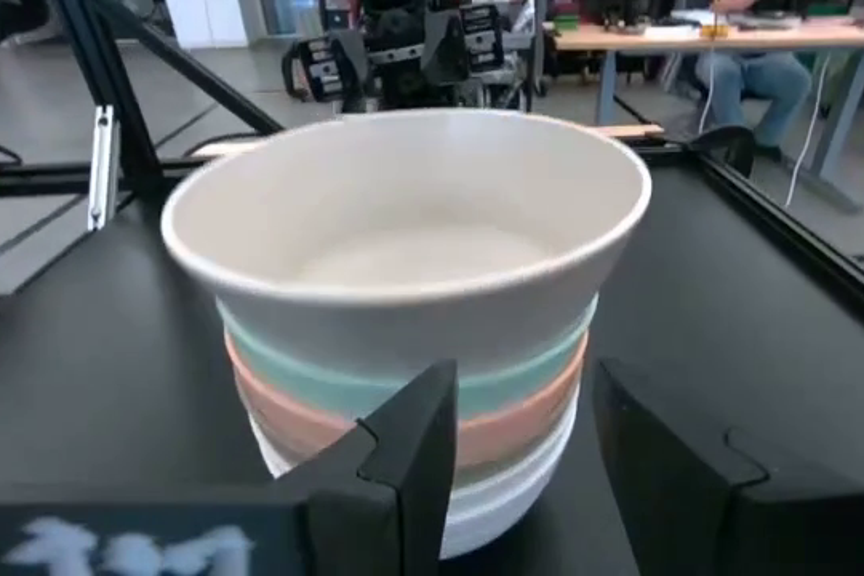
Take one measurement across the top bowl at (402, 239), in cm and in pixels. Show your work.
Physical span ≈ 13.1 cm
Edges: (176, 258), (630, 230)
Apparent span = √((630 − 176)² + (258 − 230)²) = 455 px
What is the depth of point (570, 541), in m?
0.269
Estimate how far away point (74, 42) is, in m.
0.565
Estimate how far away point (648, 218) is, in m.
0.574
